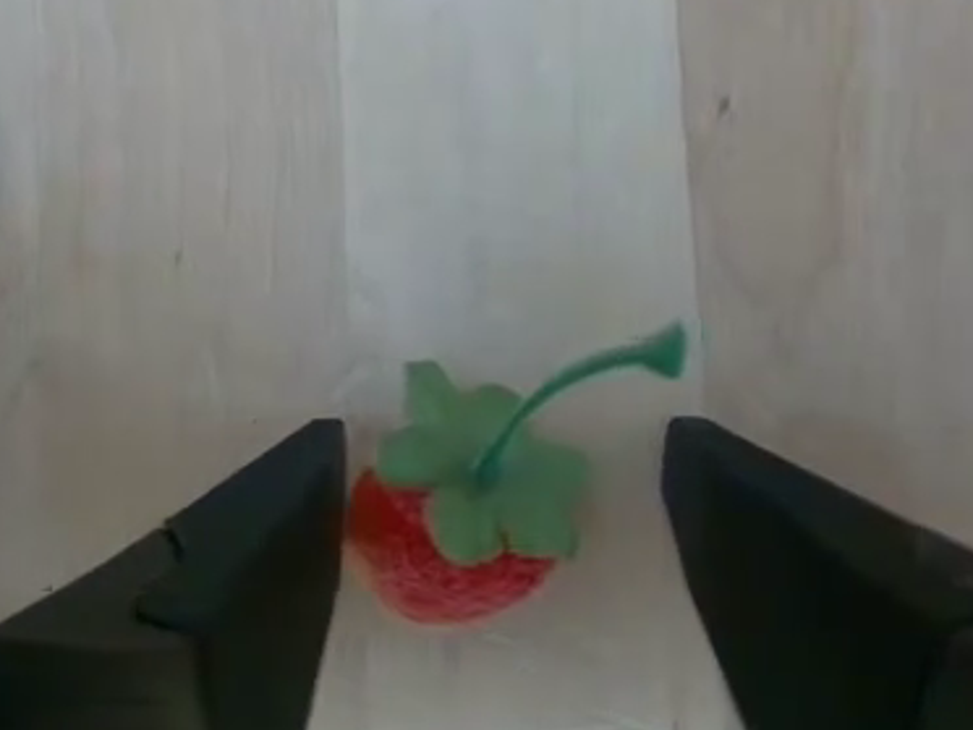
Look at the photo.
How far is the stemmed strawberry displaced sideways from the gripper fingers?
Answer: 0.6 cm to the left
